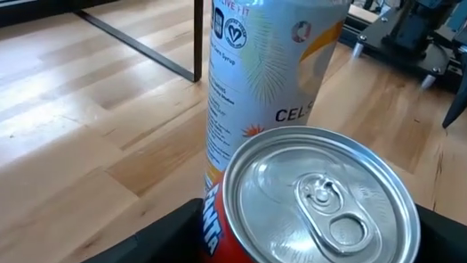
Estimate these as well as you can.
How far off is the red Fanta can at (309, 224) from the hand's fingertips? Answer in a sentence.
Answer:
The straight-line distance between the gripper tips and the red Fanta can at (309, 224) is 3.1 cm.
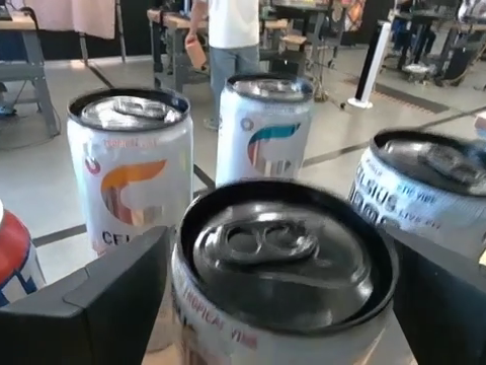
How far off is the can at (280, 266) from the hand's fingertips? Answer in a sentence.
Answer:
The straight-line distance between the gripper tips and the can at (280, 266) is 2.4 cm.
